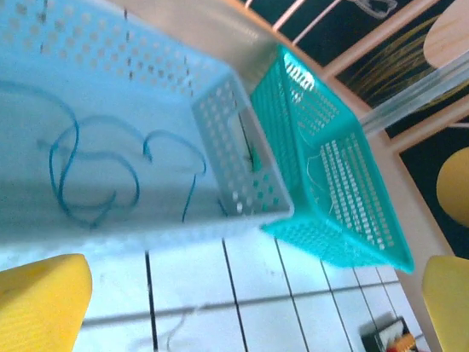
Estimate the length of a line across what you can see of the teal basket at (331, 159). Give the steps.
Physical size ≈ 33.8 cm
Edge pixels: (270, 67), (347, 266)
Size in the image = √((347 - 270)² + (266 - 67)²) = 213 px
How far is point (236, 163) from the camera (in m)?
0.407
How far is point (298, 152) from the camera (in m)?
0.392
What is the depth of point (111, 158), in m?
0.321
